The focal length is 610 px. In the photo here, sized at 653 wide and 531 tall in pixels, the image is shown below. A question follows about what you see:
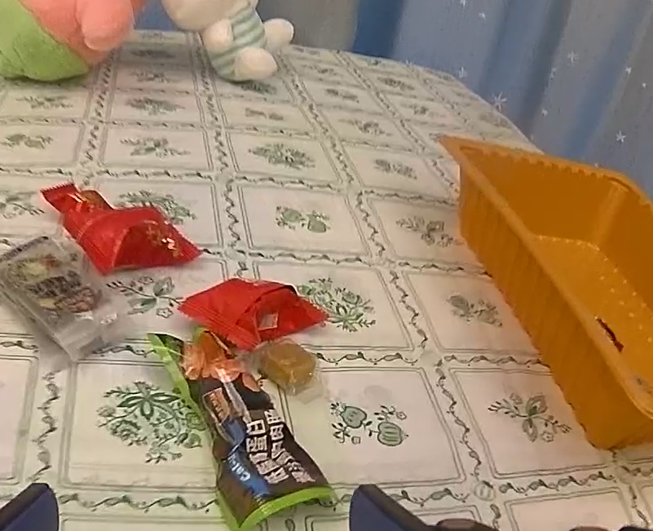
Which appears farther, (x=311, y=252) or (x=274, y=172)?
(x=274, y=172)

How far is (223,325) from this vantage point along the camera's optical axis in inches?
11.45

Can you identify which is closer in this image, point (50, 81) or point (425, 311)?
point (425, 311)

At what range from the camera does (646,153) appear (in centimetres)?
92.0

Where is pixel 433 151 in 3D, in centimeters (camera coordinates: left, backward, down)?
(-10.4, -57.5, -11.0)

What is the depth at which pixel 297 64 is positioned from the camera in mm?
707

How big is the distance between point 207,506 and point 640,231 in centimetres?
43.1

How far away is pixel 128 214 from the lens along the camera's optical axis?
321 millimetres

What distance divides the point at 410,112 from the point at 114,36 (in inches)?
12.89

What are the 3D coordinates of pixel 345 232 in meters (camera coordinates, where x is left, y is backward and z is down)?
(-0.013, -0.417, -0.022)

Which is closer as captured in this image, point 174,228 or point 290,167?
point 174,228

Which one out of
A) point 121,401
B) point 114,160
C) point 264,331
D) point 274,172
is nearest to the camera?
point 121,401

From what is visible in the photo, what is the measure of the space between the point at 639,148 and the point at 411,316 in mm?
779

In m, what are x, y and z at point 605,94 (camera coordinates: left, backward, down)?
(-0.471, -0.913, -0.291)

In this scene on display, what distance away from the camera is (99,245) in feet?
1.001

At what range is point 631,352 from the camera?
40.1 cm

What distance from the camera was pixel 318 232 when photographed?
409mm

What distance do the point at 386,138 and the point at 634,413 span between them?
1.202 feet

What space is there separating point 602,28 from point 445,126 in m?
0.446

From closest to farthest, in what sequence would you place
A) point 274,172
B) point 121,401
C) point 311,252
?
point 121,401 < point 311,252 < point 274,172

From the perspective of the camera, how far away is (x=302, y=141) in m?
0.513

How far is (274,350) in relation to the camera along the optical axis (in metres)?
0.294

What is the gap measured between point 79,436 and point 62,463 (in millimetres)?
16
